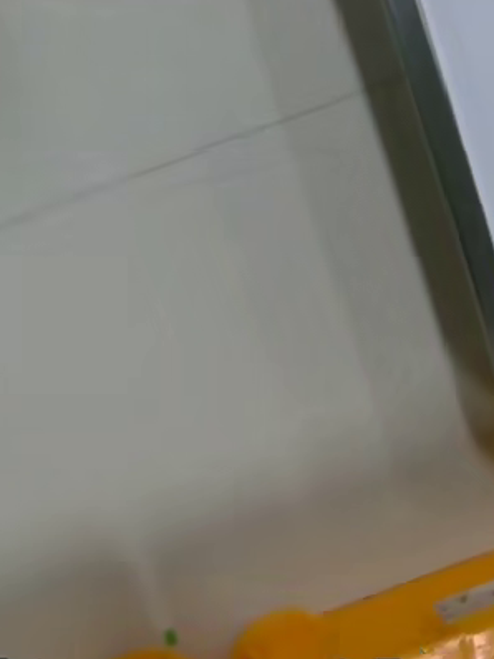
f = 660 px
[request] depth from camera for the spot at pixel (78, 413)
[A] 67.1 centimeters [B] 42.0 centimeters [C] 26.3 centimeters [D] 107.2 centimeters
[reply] [C] 26.3 centimeters
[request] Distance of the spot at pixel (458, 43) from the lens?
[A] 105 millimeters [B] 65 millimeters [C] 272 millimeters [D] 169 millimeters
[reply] [C] 272 millimeters
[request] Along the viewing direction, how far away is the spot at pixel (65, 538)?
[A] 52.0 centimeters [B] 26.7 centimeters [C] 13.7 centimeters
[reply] [B] 26.7 centimeters
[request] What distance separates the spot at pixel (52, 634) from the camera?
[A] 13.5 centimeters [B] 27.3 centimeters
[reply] [B] 27.3 centimeters
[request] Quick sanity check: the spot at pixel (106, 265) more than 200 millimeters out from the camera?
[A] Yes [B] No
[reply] [A] Yes
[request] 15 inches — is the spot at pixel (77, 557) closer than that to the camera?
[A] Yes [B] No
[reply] [A] Yes
